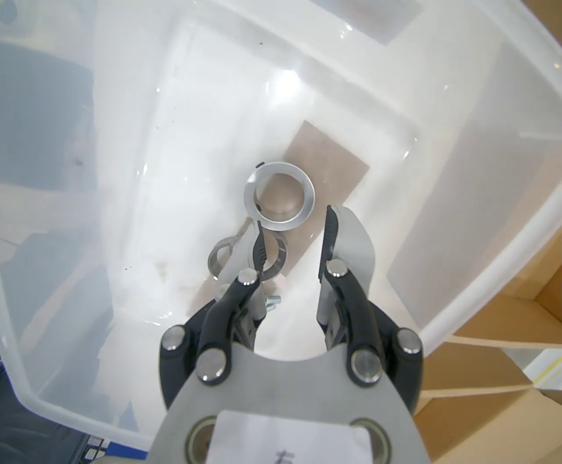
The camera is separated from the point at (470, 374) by 7.7 inches.
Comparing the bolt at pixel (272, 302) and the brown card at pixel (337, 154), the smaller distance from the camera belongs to the brown card.
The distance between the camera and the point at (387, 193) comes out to 6.7 inches.
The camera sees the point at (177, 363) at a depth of 2.5 inches.
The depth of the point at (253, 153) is 6.0 inches.
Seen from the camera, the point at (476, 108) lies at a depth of 5.6 inches.
